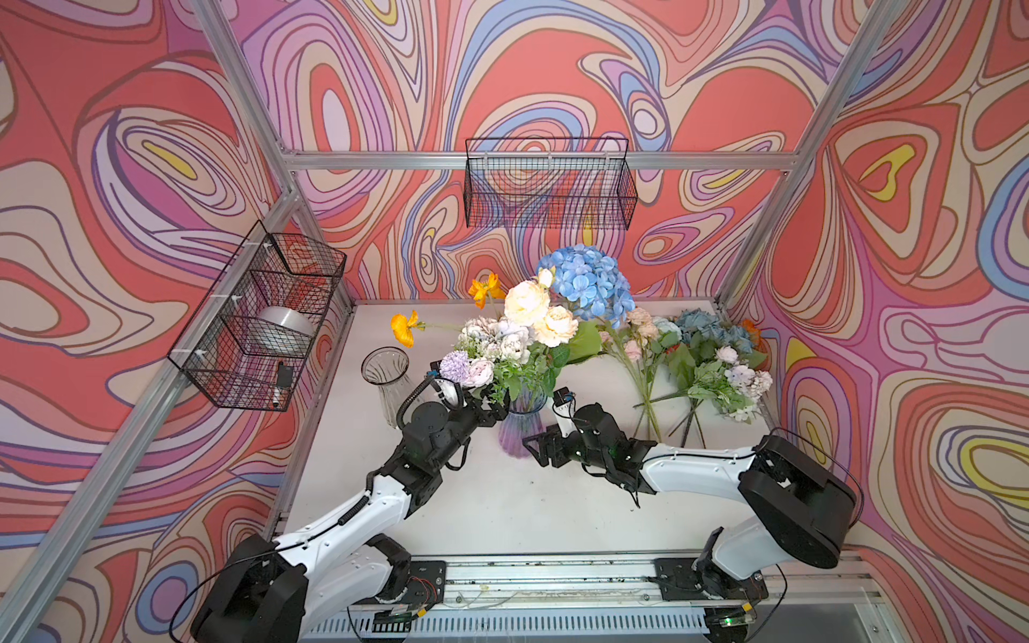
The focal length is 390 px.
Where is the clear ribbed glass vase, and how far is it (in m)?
(387, 366), 0.852 m
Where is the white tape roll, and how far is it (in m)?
(285, 316), 0.755 m
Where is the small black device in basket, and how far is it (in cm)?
(286, 372), 74.6 cm
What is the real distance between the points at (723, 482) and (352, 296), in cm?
113.7
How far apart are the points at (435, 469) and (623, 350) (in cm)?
65.2
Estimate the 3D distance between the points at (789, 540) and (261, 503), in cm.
95.8
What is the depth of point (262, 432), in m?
0.854
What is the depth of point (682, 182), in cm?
101.0
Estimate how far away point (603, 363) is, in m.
1.081
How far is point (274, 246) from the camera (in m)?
0.857
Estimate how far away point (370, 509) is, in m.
0.527
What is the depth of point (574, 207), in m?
1.058
